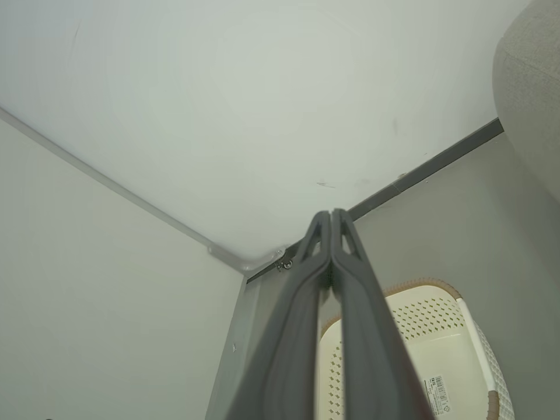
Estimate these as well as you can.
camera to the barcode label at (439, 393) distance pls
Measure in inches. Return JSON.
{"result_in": 17.5}
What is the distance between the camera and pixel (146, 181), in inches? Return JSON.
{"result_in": 39.2}
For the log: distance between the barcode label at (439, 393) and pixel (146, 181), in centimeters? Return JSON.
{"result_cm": 98.9}
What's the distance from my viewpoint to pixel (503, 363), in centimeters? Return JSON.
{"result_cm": 41.0}
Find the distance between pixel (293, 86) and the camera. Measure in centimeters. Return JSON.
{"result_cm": 71.2}
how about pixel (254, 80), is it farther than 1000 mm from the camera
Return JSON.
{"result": false}
